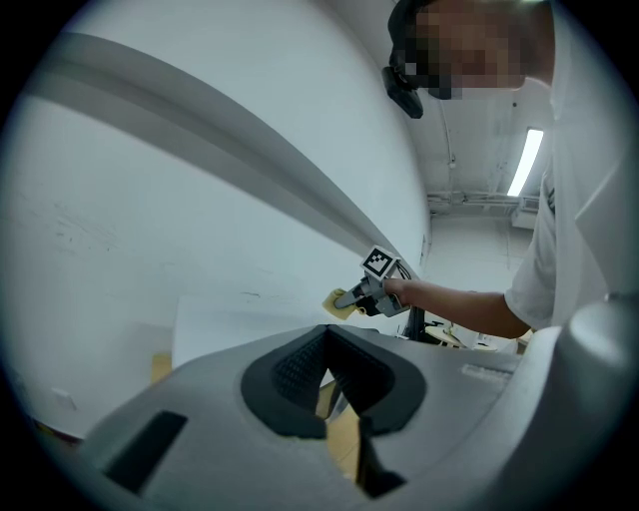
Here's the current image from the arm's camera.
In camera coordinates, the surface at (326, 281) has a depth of 85cm.
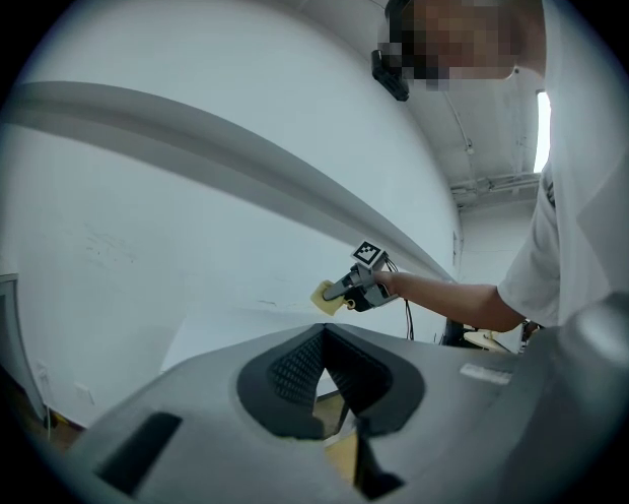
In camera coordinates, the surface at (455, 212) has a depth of 221cm.
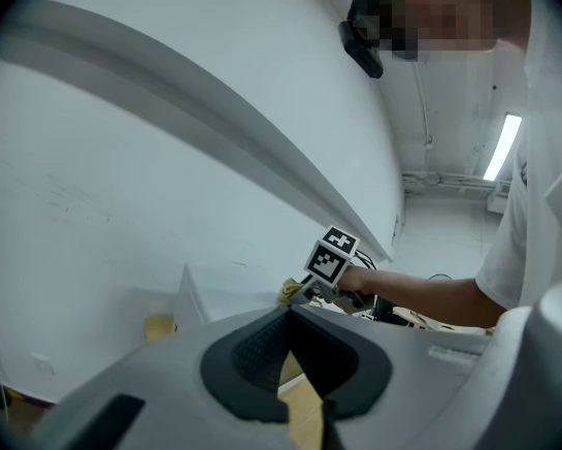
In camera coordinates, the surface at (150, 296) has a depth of 41cm.
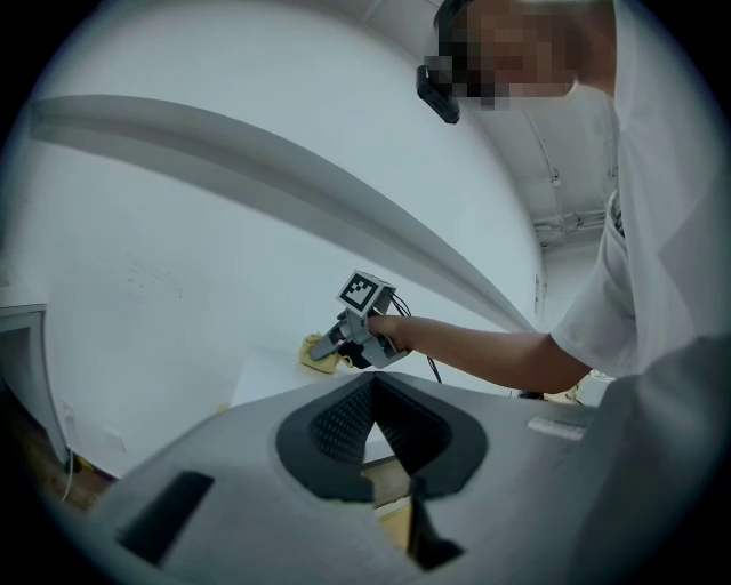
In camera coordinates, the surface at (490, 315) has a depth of 123cm.
